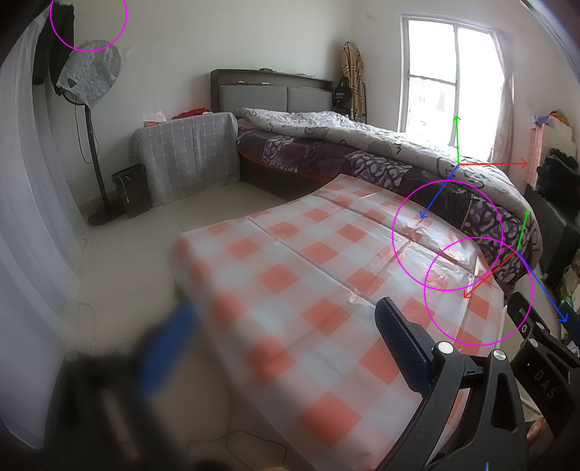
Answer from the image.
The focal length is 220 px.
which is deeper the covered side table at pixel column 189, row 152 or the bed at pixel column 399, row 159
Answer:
the covered side table
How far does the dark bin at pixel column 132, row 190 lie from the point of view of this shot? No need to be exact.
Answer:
approximately 105 cm
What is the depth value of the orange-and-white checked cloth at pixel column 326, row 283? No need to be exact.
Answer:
approximately 37 cm
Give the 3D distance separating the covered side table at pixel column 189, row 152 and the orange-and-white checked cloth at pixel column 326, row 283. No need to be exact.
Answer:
approximately 125 cm
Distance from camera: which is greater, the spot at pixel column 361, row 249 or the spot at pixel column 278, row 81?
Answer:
the spot at pixel column 278, row 81
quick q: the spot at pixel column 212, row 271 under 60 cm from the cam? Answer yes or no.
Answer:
yes
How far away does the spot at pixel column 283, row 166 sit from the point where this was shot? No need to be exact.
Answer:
approximately 113 cm
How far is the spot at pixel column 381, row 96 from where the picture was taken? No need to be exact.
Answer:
approximately 224 cm
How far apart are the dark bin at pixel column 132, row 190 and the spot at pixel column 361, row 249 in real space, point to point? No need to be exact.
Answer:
approximately 124 cm
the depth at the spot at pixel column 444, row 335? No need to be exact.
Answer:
approximately 26 cm
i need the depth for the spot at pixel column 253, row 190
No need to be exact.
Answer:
approximately 140 cm
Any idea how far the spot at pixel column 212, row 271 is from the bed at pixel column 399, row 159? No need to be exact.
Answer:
approximately 79 cm
